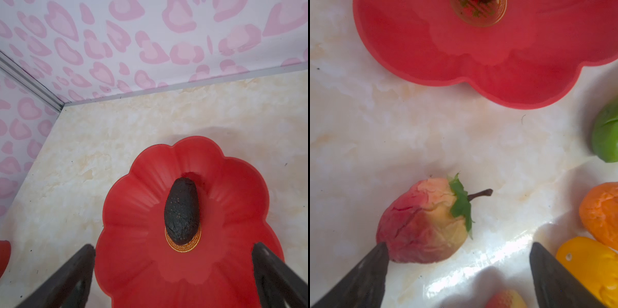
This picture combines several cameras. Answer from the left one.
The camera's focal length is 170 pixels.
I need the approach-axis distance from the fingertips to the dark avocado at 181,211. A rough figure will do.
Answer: 5 in
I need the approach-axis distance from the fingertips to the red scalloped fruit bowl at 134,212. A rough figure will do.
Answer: 6 in
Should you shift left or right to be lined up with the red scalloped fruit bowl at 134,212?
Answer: Left
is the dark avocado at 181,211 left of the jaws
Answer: No
